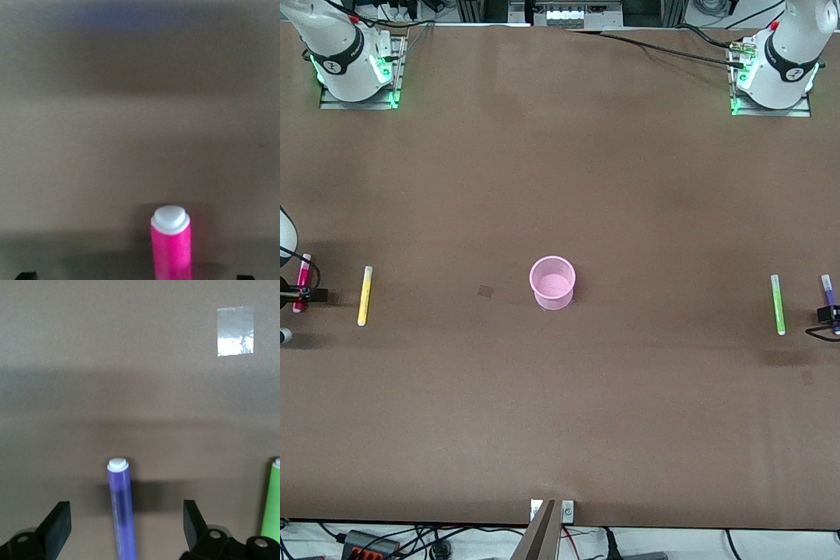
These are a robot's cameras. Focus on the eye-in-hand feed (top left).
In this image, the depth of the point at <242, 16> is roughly 4 inches.
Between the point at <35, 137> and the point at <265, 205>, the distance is 4 inches.
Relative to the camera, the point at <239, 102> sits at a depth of 5 inches.
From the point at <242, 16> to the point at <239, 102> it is 1 inch.
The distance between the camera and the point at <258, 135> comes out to 5 inches.
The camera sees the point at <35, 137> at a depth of 5 inches.
